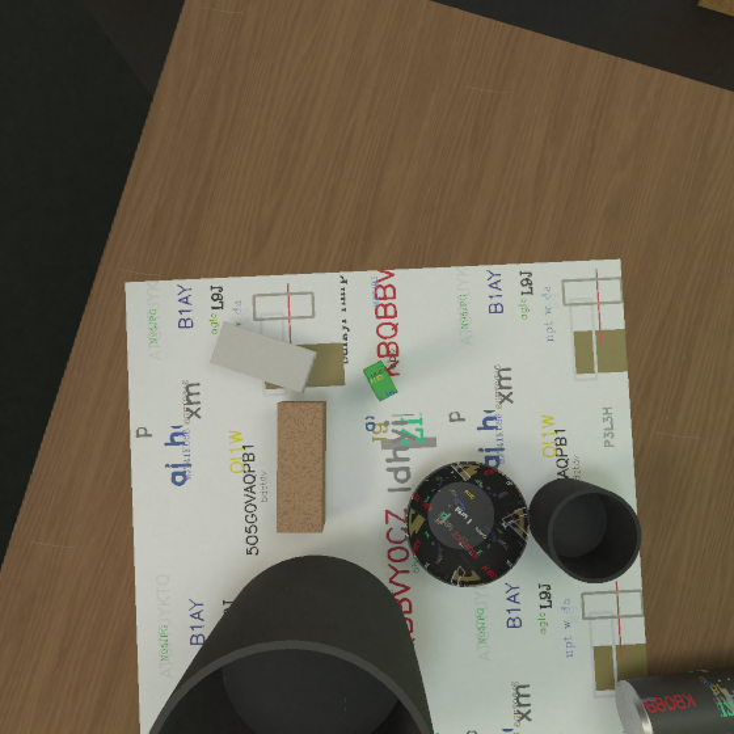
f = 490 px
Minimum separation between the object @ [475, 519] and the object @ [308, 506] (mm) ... 66
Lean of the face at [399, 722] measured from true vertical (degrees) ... 3
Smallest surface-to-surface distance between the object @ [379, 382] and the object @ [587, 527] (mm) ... 152
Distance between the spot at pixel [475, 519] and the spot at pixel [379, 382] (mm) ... 158
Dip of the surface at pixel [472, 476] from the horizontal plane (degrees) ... 47
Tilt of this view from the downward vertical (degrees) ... 2
